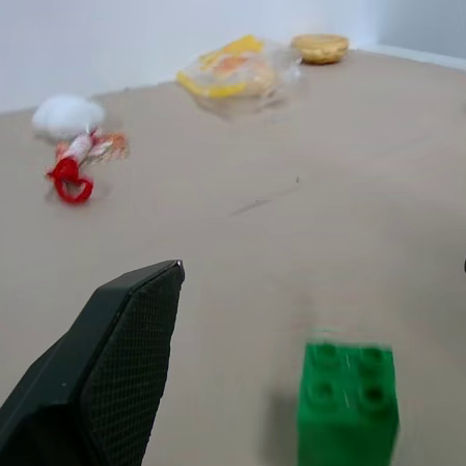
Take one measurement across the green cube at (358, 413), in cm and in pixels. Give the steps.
Physical span ≈ 3.1 cm
Endpoints: (297, 409), (398, 416)
Apparent span = √((398 − 297)² + (416 − 409)²) = 101 px
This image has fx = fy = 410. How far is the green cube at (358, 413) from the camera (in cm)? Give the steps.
Distance from the camera = focal length × physical span ÷ apparent span = 410 × 3.1 ÷ 101 = 12.6 cm
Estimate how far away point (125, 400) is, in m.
0.067
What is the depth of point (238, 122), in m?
0.451
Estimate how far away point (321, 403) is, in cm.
12.4
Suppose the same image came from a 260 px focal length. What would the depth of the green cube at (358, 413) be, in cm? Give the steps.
Distance from the camera = focal length × physical span ÷ apparent span = 260 × 3.1 ÷ 101 = 8.0 cm
